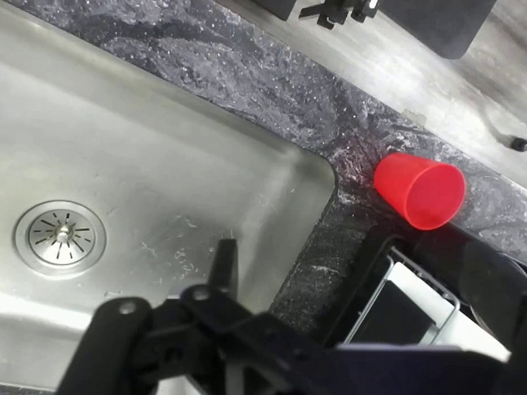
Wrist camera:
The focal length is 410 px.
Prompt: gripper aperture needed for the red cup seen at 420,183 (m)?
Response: 0.103 metres

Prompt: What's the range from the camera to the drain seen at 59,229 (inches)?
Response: 22.9 inches

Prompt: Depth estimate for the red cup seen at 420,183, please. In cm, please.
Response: 48.2 centimetres

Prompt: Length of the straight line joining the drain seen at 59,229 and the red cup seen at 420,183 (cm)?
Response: 48.6 centimetres

